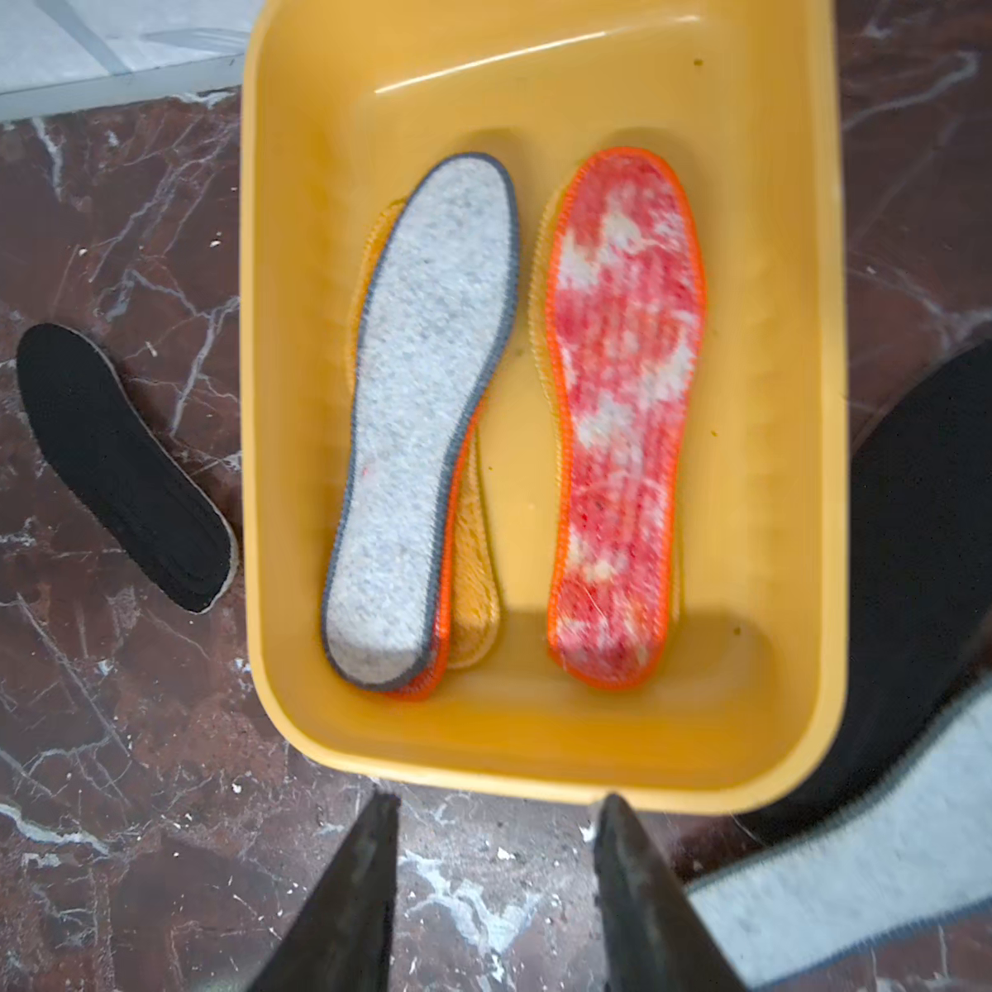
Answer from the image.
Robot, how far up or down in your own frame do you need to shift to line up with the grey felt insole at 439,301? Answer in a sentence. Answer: For the arm to point straight at the grey felt insole at 439,301, its up/down shift in the gripper's own frame is 1.8in up.
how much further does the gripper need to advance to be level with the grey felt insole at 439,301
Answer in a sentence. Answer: In the gripper's forward direction, the gap from the tips to the grey felt insole at 439,301 measures 9.0in.
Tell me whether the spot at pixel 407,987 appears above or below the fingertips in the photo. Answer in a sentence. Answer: In the photo, the spot at pixel 407,987 is below the fingertips.
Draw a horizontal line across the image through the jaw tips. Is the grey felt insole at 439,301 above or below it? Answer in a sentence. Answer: The grey felt insole at 439,301 appears above the jaw tips in the image.
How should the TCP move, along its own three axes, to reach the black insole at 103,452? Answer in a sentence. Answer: The TCP reaches the black insole at 103,452 after a tool-frame translation of 10.1in left, 2.0in down and 11.0in forward.
